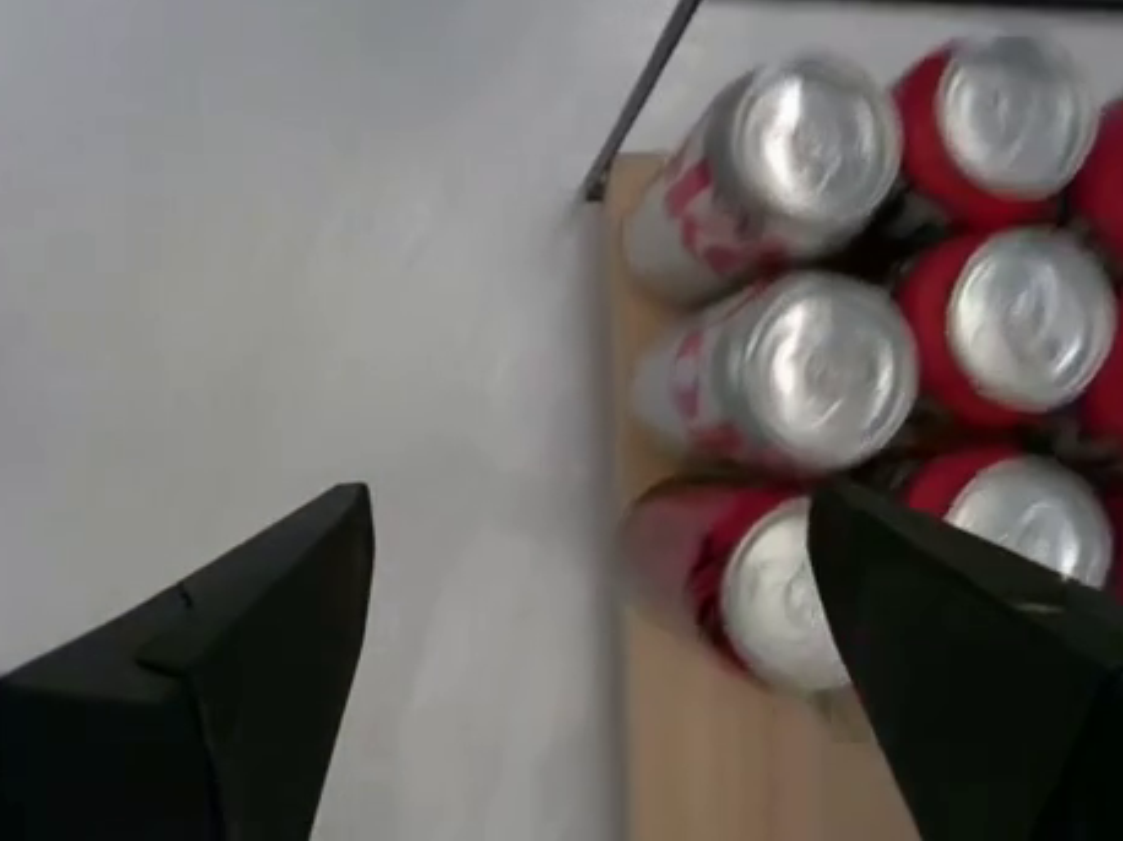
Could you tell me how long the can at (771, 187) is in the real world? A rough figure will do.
5 inches

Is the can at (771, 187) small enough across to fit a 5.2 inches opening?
yep

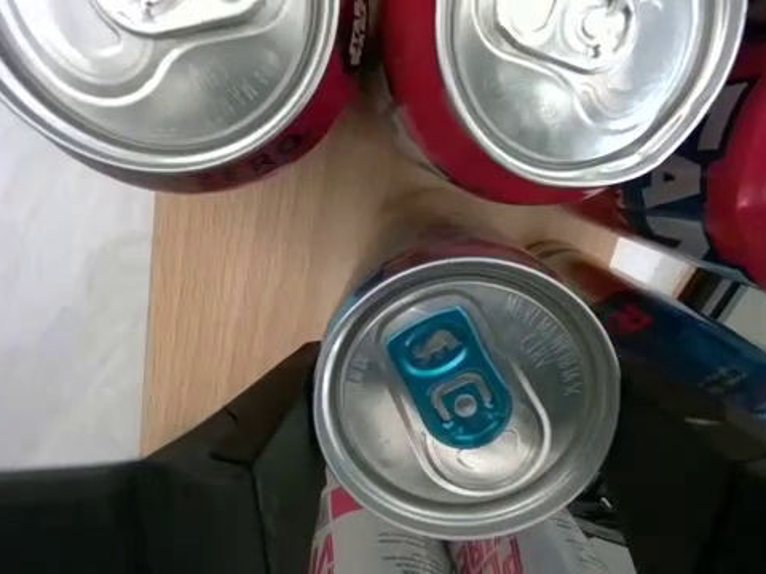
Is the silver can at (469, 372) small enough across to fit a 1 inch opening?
nope

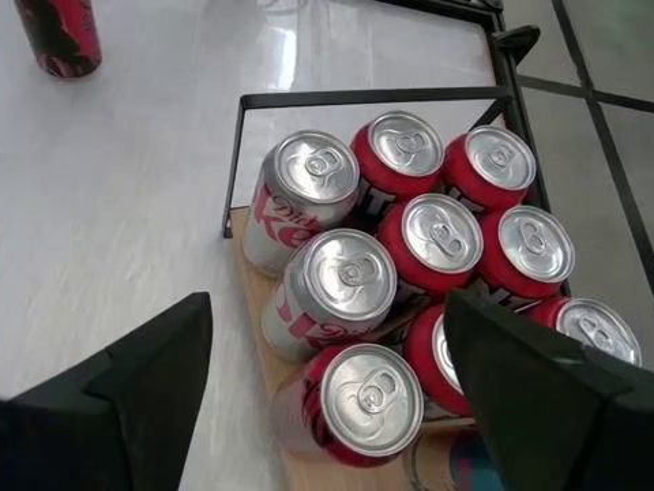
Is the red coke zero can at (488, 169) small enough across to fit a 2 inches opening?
nope

